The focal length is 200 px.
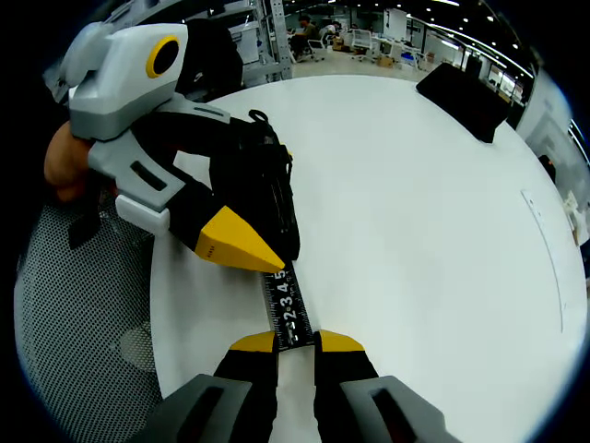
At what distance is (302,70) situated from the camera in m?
1.920

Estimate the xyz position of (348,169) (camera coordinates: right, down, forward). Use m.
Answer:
(0.055, -0.069, 0.193)

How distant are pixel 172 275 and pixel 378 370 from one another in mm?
194

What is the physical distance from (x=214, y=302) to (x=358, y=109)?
1.055 ft

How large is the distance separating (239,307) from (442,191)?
0.235 meters

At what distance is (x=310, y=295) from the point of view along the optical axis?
0.463 ft

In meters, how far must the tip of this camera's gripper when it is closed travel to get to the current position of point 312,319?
0.011

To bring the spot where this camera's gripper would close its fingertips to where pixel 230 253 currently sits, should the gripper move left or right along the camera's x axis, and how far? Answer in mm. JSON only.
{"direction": "left", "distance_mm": 39}

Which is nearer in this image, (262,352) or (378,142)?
(262,352)

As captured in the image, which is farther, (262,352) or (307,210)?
(307,210)

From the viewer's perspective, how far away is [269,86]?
0.345 m

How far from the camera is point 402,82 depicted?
331mm

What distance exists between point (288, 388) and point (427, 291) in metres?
0.132

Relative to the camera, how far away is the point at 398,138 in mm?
214

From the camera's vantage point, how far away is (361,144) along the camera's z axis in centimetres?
21.1

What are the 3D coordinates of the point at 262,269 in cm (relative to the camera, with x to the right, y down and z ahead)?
(-2.0, 1.9, 10.9)

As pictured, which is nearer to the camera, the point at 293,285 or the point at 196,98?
the point at 293,285

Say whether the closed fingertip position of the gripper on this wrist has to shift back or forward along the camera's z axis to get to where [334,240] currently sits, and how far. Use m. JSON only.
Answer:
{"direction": "forward", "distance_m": 0.034}

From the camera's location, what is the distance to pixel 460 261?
135 mm

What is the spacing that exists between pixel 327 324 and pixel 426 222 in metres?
0.130

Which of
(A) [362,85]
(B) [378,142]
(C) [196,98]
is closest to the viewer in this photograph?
(B) [378,142]

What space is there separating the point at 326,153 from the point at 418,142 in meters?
0.138

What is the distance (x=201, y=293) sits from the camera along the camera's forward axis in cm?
14.8

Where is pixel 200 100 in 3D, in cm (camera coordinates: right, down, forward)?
(-47.7, -66.6, 71.0)

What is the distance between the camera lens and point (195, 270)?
0.158 metres

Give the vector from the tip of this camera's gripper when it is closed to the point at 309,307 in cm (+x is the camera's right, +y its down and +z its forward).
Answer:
(0.5, -0.8, 1.2)

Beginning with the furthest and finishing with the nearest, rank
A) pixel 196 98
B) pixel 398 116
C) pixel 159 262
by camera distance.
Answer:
pixel 196 98
pixel 398 116
pixel 159 262
